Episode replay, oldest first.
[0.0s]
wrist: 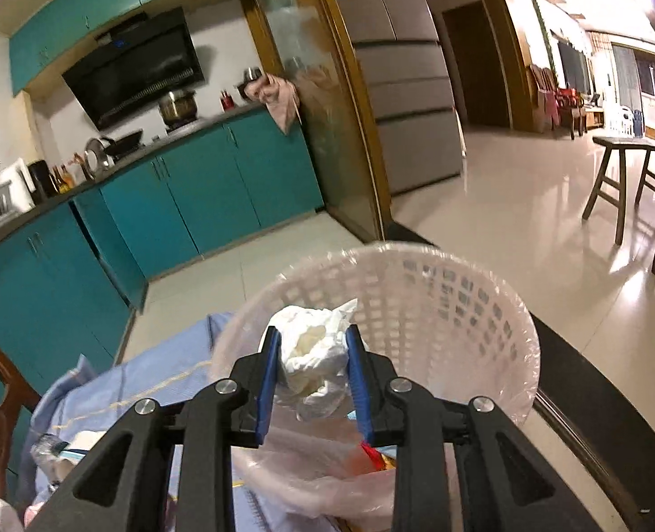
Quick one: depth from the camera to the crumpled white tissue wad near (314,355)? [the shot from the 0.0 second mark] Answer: 0.11m.
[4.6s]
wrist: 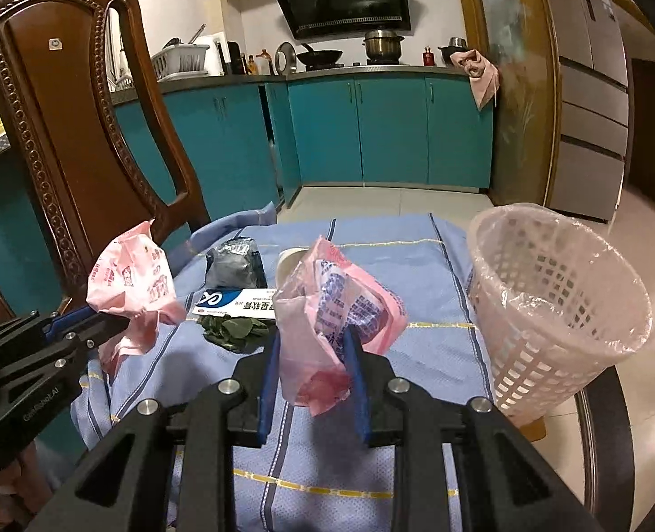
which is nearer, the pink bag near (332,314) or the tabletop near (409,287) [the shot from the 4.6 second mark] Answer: The pink bag.
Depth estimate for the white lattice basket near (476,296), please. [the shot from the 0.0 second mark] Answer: 0.24m.
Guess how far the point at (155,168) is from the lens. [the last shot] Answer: 0.64m.
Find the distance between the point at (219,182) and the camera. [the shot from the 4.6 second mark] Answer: 0.98m.
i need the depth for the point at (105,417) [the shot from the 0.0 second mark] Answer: 0.23m.
